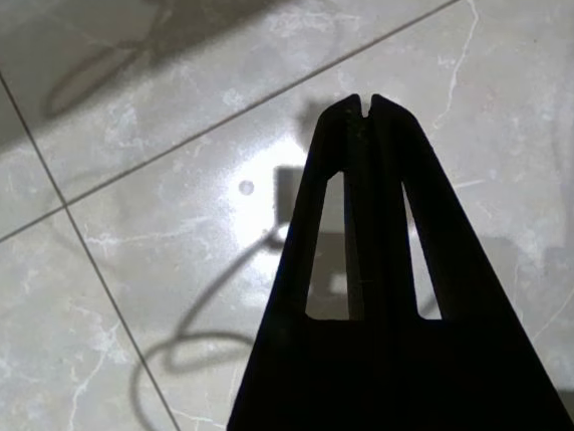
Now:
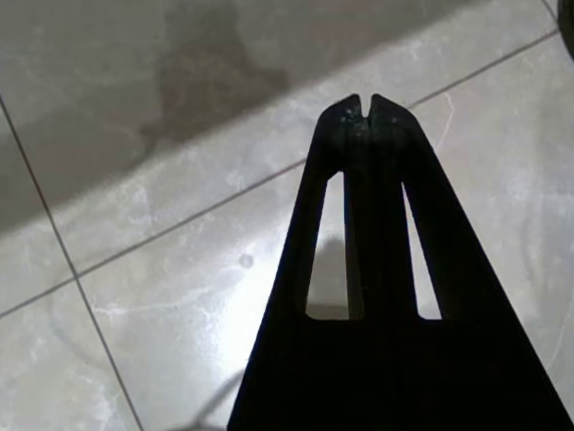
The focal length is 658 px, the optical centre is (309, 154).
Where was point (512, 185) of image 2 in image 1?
[540, 103]
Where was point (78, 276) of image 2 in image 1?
[67, 205]
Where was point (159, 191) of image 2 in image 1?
[149, 112]
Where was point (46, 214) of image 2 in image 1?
[28, 138]
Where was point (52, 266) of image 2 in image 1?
[38, 194]
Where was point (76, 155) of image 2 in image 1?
[56, 72]
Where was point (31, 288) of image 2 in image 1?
[18, 218]
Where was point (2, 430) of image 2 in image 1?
[0, 361]
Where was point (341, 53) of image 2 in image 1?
out of view
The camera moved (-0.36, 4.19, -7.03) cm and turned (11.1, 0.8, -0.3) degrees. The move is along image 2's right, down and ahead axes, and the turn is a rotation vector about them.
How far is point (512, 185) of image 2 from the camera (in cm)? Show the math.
Same point in image 1: (540, 103)
Lens distortion: small
With the camera's turn undone = (540, 103) rotated by (-11.1, -0.8, 0.3) degrees = (531, 232)
Disparity in y = 232 - 185 = 47 px
Pixels from centre = 232 - 154 = 78 px
Depth = (focal length × move down - pixels from centre × move ahead) / disparity = (658 × 4.19 - 78 × (-7.03)) / 47 = (2757.02 - (-548.34)) / 47 = 3305.36 / 47 = 70.3 cm
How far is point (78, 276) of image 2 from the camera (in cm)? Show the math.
Same point in image 1: (67, 205)
Lens distortion: small
With the camera's turn undone = (67, 205) rotated by (-11.1, -0.8, 0.3) degrees = (47, 336)
Disparity in y = 336 - 276 = 60 px
Pixels from centre = 336 - 154 = 182 px
Depth = (focal length × move down - pixels from centre × move ahead) / disparity = (658 × 4.19 - 182 × (-7.03)) / 60 = (2757.02 - (-1279.46)) / 60 = 4036.48 / 60 = 67.3 cm
